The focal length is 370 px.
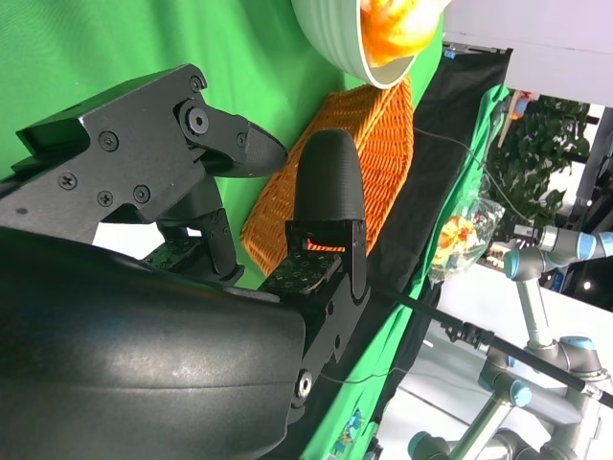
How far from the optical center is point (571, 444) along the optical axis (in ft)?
4.47

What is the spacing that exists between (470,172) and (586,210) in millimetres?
4346

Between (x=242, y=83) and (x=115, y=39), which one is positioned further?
(x=242, y=83)

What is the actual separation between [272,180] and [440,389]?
5.618 ft

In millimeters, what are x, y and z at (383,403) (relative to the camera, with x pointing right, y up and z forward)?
(238, -579, 1226)

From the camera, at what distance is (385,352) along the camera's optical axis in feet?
3.11

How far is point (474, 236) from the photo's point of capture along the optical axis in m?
1.02

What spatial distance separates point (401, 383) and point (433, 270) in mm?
986

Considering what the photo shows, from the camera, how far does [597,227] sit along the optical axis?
4.34 metres

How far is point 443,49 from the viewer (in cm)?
121.3

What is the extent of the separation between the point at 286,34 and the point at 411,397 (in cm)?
181.6

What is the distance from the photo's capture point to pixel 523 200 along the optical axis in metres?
4.15

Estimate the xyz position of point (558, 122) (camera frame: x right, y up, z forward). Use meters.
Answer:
(2.696, 1.170, 4.014)

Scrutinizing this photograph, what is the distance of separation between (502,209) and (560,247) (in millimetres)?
243

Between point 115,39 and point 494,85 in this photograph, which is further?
point 494,85

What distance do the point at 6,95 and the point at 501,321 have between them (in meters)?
2.05

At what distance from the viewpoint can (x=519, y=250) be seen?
4.853 feet

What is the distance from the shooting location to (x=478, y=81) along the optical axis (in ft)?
3.71

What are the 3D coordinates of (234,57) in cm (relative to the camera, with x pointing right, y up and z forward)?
(-6.3, 13.9, 29.8)

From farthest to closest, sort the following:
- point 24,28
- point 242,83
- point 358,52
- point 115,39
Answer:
1. point 242,83
2. point 358,52
3. point 115,39
4. point 24,28

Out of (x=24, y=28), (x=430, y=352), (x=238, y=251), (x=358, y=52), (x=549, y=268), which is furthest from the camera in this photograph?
(x=430, y=352)

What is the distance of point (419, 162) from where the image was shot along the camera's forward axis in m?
1.06

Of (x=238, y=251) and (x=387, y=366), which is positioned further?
(x=387, y=366)
